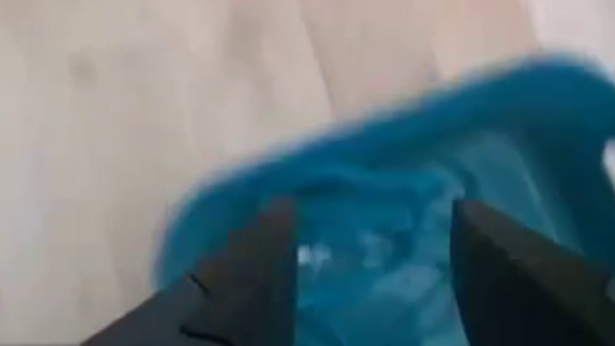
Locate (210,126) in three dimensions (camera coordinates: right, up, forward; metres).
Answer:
(-0.037, 0.018, 0.231)

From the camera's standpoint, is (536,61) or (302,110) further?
(302,110)

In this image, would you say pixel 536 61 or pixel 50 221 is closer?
pixel 536 61

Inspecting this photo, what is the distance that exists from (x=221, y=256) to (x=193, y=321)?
0.058ft

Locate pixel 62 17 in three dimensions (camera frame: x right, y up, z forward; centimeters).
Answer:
(-9.6, 6.1, 23.4)

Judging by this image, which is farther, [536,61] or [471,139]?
[471,139]

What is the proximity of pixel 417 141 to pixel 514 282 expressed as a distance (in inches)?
4.78

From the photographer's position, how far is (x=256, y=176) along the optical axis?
169 mm

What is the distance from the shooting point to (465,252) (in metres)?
0.10

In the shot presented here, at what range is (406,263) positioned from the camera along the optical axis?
0.22 m

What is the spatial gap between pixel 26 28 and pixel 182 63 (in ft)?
0.20

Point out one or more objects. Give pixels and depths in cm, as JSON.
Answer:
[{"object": "blue basket", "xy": [406, 271], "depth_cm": 22.0}]

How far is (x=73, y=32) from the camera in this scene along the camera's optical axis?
23.3 centimetres

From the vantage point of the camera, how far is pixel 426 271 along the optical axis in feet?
0.72

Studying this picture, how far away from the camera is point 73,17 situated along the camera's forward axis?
23.4 cm

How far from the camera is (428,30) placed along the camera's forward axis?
24.4cm

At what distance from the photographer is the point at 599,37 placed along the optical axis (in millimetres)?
250

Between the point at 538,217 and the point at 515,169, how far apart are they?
2.0 cm
